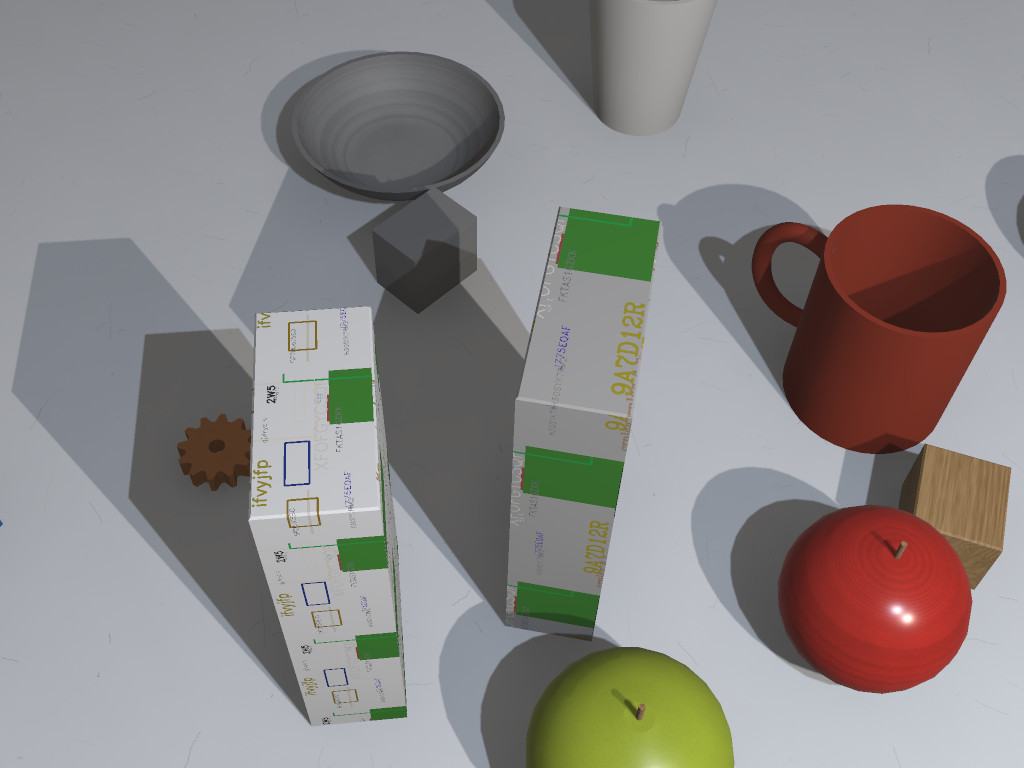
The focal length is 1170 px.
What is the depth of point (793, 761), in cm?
49.7
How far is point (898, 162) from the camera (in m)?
0.72
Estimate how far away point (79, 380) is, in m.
0.61
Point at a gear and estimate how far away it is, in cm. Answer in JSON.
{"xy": [206, 447], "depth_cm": 57.2}
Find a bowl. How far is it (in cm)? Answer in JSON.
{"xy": [398, 124], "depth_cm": 72.6}
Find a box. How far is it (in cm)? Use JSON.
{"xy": [576, 417], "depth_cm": 39.3}
